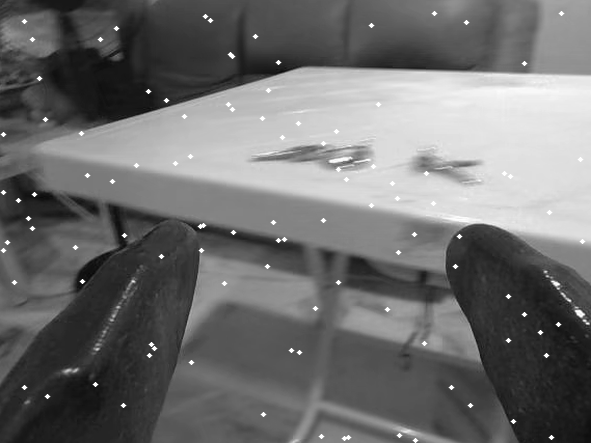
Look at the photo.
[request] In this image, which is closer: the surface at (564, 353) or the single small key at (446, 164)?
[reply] the surface at (564, 353)
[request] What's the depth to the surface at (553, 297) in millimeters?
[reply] 67 mm
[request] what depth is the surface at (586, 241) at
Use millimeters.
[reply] 249 mm
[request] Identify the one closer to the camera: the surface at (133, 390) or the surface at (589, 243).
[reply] the surface at (133, 390)
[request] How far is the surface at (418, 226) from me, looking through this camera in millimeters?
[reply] 284 mm
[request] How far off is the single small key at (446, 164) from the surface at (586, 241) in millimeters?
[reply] 134 mm
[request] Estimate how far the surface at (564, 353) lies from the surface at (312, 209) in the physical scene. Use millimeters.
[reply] 254 mm
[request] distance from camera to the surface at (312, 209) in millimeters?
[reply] 313 mm
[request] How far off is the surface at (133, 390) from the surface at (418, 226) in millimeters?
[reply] 247 mm
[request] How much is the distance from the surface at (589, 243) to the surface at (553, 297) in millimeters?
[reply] 225 mm
